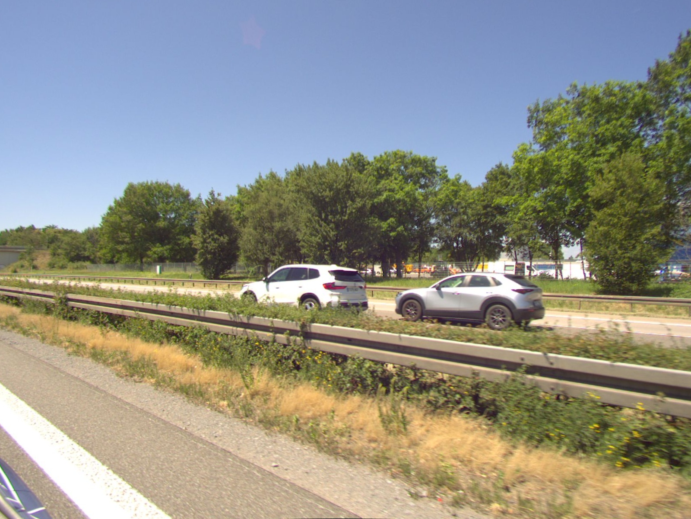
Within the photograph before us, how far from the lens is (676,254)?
68.8ft

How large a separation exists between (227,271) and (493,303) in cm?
3985

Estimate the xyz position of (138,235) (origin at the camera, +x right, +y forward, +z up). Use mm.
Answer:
(-36993, 76810, 4242)

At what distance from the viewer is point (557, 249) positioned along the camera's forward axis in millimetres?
44111

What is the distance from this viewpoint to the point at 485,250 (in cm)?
4991

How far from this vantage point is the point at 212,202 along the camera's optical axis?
45.3 metres

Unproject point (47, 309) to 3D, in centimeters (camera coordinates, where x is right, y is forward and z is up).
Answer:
(-829, 1195, -136)

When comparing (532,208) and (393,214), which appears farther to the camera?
(393,214)

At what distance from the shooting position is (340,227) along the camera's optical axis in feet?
114

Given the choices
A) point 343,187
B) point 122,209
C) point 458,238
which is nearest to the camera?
point 343,187

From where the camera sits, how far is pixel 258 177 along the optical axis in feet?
201

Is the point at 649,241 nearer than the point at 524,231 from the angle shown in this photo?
Yes

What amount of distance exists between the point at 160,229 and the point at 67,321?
73.5 meters

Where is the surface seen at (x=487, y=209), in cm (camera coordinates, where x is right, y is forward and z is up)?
(1484, 4507, 503)

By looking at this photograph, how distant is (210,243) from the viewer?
45166 millimetres

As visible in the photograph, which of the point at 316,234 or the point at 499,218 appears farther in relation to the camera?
the point at 499,218

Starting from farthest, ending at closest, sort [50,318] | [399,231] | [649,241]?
[399,231]
[649,241]
[50,318]

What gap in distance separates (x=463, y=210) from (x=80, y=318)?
129ft

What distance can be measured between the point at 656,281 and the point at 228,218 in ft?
120

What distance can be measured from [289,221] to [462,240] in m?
25.7

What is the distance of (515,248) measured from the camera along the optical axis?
4197 centimetres

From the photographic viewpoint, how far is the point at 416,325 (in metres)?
9.44

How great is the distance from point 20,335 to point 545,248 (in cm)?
4297
